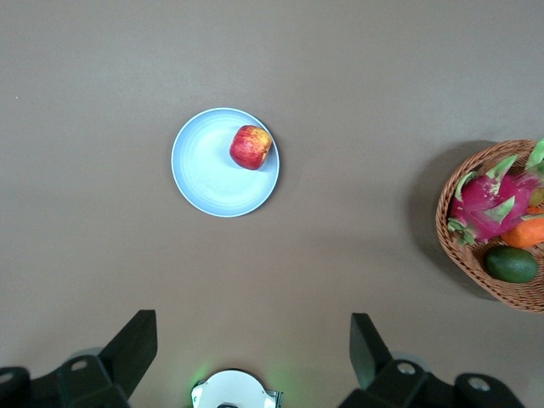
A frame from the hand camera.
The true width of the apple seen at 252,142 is 6.0 centimetres.
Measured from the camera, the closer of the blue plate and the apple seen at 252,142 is the apple.
